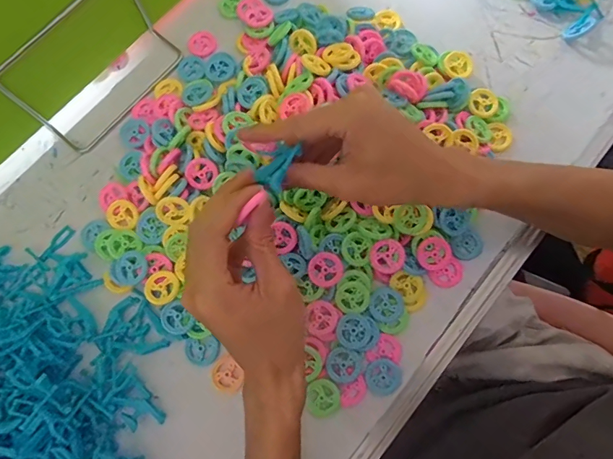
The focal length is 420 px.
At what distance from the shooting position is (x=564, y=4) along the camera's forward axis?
440 millimetres

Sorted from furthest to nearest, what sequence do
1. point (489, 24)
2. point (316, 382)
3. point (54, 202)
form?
point (489, 24)
point (54, 202)
point (316, 382)

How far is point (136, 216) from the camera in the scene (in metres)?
0.39

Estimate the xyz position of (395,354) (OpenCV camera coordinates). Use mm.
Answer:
(78, 109, 362)

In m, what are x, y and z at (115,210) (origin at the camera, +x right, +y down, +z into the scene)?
(-0.179, -0.018, 0.389)

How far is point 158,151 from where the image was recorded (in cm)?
38.8

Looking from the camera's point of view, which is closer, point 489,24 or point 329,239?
point 329,239

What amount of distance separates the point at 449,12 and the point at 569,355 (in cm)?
39.7

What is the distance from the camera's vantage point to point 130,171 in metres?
0.40

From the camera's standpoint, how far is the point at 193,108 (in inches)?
15.89

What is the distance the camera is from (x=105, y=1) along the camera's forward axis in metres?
0.43

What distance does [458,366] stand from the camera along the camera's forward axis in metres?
0.48

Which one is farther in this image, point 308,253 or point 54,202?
point 54,202

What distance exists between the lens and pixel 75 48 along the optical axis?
1.400ft

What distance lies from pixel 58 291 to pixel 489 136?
0.43m

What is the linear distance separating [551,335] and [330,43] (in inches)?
16.86

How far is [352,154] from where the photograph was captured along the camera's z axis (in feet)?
0.87

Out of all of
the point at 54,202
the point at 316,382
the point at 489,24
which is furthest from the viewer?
the point at 489,24

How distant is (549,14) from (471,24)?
0.08 metres

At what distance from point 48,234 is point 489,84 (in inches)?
18.27

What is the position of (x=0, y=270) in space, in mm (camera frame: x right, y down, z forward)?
(-278, 37, 378)

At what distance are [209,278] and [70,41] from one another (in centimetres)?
34.0

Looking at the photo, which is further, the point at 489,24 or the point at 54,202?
the point at 489,24
